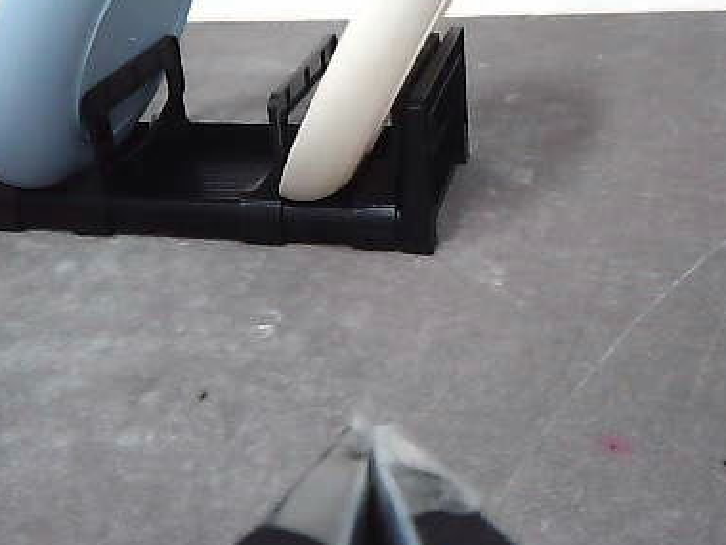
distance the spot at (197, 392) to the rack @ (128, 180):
18.4 centimetres
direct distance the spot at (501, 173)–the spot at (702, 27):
28.6 centimetres
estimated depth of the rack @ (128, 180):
48.8 centimetres
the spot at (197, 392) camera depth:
34.7 centimetres
